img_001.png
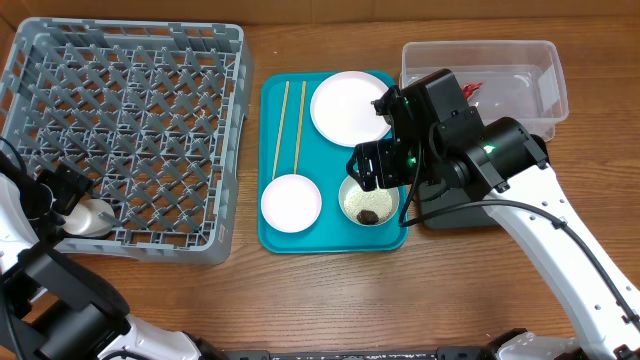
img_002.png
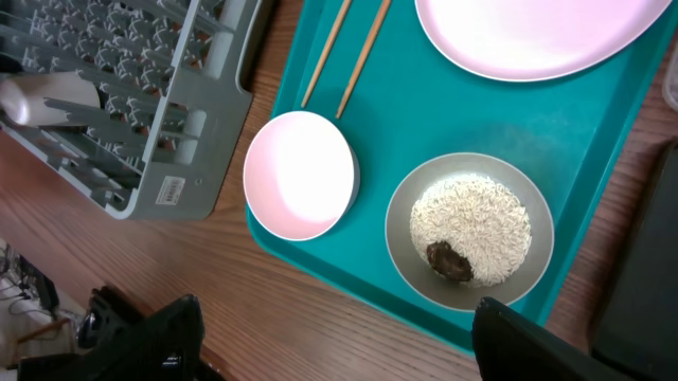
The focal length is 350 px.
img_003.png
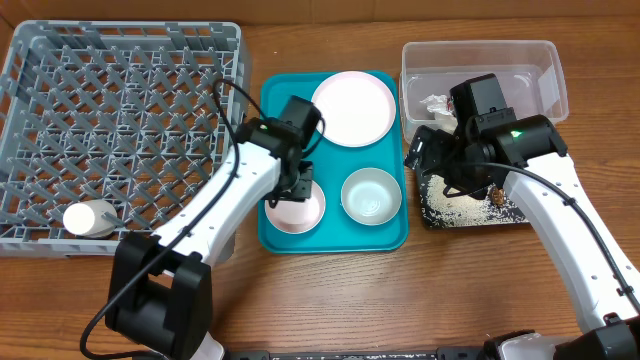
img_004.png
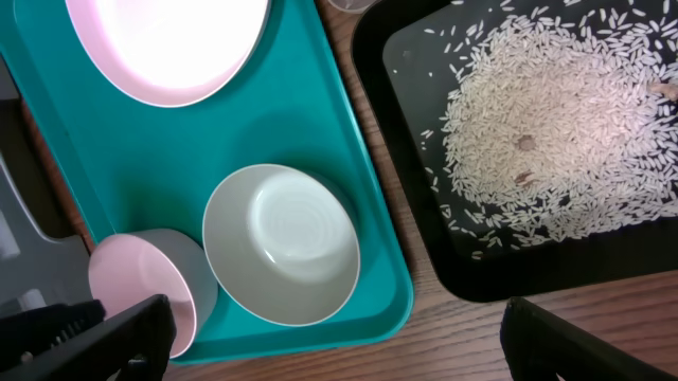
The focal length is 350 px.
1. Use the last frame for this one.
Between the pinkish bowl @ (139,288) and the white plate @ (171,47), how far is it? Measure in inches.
9.3 in.
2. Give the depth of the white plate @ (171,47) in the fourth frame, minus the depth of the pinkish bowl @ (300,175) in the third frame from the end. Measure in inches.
-3.3 in.
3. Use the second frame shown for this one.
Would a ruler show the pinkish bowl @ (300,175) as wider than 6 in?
No.
